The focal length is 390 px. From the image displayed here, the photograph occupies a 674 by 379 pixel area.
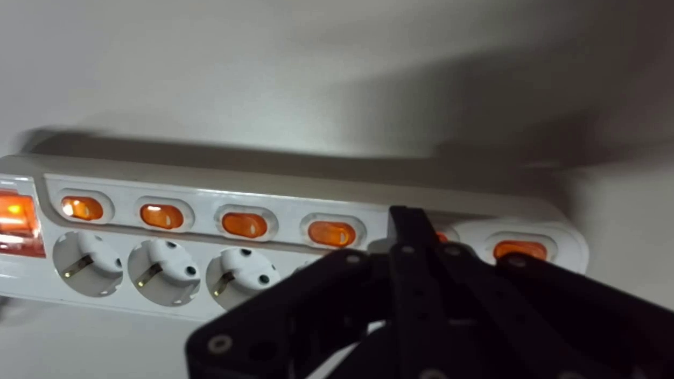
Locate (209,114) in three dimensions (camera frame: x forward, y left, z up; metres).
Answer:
(0.212, 0.068, 0.040)

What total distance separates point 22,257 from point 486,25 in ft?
0.866

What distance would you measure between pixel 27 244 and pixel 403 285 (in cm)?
21.0

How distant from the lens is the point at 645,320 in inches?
3.76

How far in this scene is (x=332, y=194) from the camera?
190 millimetres

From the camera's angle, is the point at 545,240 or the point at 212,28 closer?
the point at 545,240

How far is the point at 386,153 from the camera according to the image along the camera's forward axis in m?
0.207

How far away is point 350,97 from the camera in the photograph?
0.655ft

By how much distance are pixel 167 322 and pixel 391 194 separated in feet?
0.589

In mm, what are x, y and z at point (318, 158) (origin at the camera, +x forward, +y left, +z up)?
(212, 10, 17)

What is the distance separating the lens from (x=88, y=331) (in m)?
0.276

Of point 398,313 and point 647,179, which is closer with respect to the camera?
point 398,313

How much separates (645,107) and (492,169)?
7.2 cm

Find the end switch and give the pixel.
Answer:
(521, 249)

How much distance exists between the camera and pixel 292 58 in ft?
0.645

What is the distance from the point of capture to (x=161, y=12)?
0.648 ft

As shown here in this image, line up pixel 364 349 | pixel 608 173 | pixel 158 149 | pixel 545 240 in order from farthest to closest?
pixel 158 149
pixel 608 173
pixel 545 240
pixel 364 349

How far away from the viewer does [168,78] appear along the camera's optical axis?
208 mm
